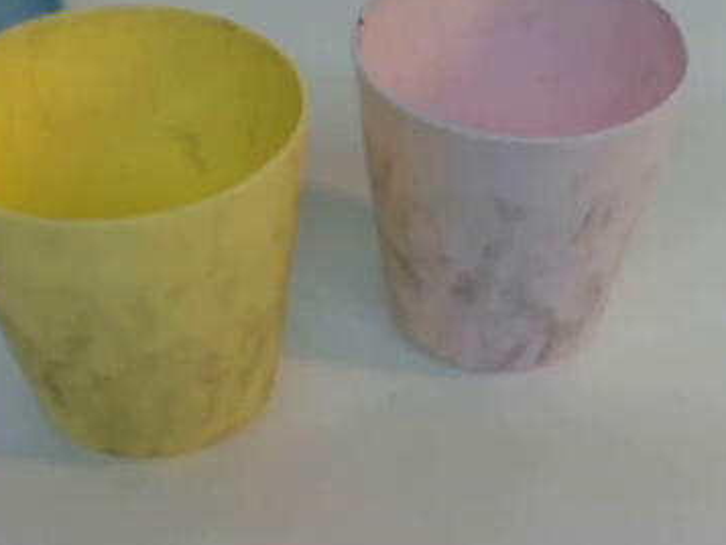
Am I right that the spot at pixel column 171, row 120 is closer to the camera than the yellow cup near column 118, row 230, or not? Nope.
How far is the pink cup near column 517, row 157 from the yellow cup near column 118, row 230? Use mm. 80 mm.
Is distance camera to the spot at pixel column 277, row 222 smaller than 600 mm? Yep.
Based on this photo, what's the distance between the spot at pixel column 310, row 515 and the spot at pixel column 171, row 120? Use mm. 97 mm.
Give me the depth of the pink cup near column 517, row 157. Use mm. 249 mm.
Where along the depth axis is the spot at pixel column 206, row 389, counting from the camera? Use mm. 277 mm.
